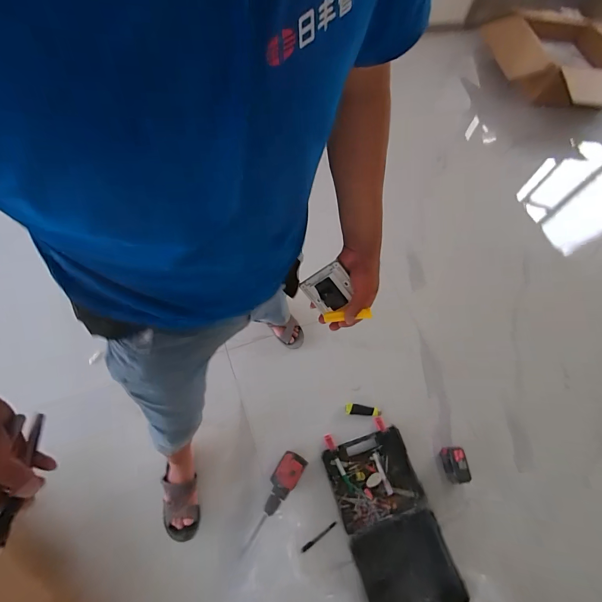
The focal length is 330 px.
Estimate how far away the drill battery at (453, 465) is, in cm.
115.1
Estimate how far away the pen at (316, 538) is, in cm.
104.4
